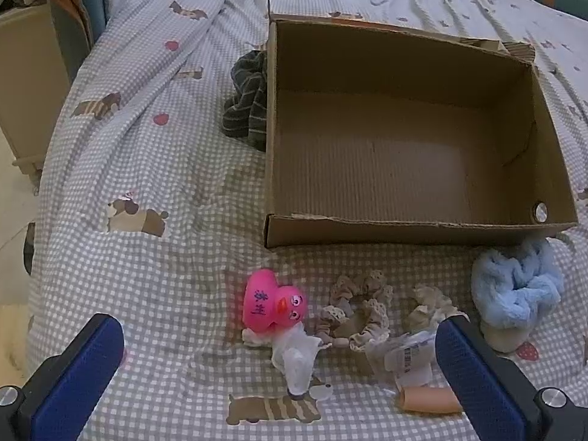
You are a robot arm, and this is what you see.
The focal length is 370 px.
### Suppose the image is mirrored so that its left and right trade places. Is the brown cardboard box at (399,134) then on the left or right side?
Left.

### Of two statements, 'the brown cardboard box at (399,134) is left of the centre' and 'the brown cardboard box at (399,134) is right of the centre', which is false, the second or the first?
The first.

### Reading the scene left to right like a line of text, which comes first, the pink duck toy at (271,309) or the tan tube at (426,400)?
The pink duck toy.

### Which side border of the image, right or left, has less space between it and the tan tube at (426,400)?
Right.

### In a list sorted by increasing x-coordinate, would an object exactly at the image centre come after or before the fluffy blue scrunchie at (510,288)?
Before.

